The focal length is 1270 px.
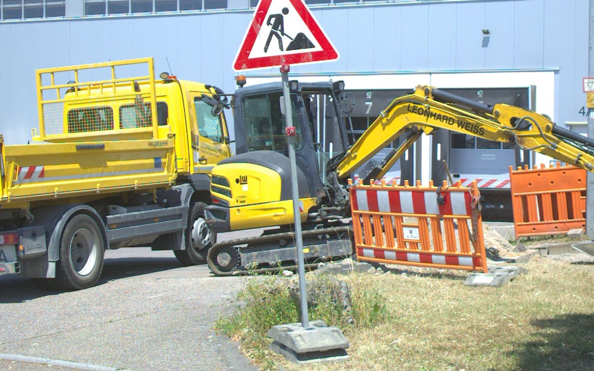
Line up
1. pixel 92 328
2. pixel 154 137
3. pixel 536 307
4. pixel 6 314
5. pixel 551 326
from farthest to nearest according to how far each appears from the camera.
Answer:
pixel 154 137
pixel 6 314
pixel 92 328
pixel 536 307
pixel 551 326

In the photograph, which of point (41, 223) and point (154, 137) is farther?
point (154, 137)

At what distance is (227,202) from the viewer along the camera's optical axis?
16.5 meters

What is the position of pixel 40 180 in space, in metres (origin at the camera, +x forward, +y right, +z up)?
(15.07, -3.05, 0.06)

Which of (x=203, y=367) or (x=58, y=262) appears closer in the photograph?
(x=203, y=367)

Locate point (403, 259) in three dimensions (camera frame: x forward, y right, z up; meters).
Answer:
(14.57, 1.23, -0.85)

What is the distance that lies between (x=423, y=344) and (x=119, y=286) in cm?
686

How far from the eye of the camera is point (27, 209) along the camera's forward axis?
15.2 meters

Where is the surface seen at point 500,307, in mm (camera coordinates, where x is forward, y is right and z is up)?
(11777, 1886, -1124)

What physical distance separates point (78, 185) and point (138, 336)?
4188mm

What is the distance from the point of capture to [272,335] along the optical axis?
33.6 ft

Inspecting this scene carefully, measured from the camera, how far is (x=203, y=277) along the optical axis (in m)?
16.3

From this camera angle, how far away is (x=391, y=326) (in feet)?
34.8

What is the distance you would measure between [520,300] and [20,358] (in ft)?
15.7

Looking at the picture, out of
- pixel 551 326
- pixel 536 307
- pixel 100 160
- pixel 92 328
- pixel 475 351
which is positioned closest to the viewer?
pixel 475 351

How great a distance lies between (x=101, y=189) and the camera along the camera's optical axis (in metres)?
16.1

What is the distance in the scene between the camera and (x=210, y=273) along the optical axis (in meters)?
16.9

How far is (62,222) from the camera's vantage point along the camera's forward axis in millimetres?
15600

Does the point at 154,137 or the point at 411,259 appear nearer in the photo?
the point at 411,259

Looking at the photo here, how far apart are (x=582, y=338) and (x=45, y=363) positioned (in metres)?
4.45

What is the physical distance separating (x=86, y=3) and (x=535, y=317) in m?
41.0

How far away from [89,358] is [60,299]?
4.34 m

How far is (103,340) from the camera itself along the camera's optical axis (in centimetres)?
1180
